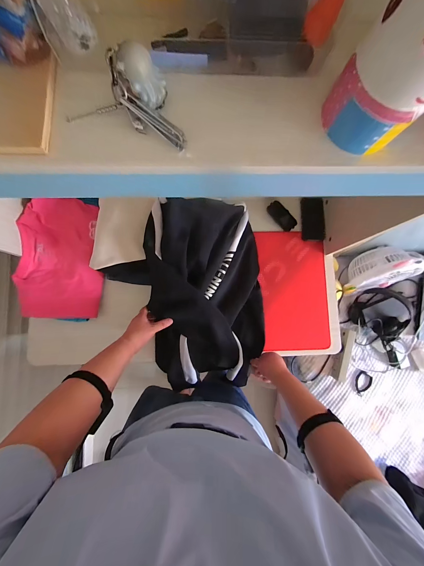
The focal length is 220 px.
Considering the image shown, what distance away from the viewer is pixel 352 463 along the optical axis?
392mm

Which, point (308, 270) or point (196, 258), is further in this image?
point (308, 270)

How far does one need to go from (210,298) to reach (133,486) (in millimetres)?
455

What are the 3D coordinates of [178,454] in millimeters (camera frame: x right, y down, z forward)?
(-44, 231, 299)

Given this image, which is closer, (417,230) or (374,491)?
(374,491)

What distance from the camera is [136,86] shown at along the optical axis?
23.4 centimetres

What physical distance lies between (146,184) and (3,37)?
29.7 centimetres

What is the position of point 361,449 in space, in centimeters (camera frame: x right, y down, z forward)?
(26.7, 29.8, 39.8)

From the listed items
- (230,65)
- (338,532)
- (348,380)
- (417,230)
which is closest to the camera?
(338,532)

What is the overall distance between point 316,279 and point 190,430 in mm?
603

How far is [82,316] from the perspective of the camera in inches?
26.71

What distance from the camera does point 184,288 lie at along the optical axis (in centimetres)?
62.7

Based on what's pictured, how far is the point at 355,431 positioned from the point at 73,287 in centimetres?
124.5

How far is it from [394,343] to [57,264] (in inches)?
51.63

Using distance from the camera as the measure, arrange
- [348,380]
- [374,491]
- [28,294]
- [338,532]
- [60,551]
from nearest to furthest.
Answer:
[60,551]
[338,532]
[374,491]
[28,294]
[348,380]

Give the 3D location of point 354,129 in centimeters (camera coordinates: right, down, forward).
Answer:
(15.8, -17.0, 24.6)

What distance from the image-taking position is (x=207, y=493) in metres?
0.254

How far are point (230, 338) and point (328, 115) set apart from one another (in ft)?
1.788

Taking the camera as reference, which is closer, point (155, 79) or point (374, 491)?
point (155, 79)

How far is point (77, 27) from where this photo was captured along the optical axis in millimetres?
236

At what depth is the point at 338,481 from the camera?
0.393 metres

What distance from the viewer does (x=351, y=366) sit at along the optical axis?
0.950 metres

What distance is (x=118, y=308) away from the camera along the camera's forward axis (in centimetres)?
74.8
